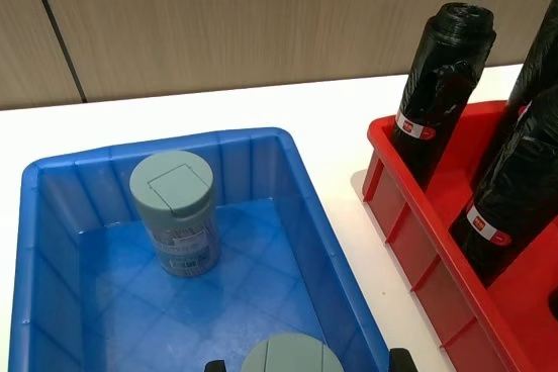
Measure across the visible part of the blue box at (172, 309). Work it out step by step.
Real size ≈ 17.4 cm
Edges: (11, 328), (359, 288)
Apparent size = √((359 - 11)² + (328 - 288)²) = 350 px
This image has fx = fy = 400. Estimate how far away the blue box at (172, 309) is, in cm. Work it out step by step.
Depth = focal length × real size / apparent size = 400 × 17.4 / 350 = 19.9 cm
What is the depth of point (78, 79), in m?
0.369
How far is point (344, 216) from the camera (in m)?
0.343
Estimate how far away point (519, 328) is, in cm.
29.3
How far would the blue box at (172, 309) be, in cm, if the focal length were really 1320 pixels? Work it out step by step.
Depth = focal length × real size / apparent size = 1320 × 17.4 / 350 = 65.6 cm
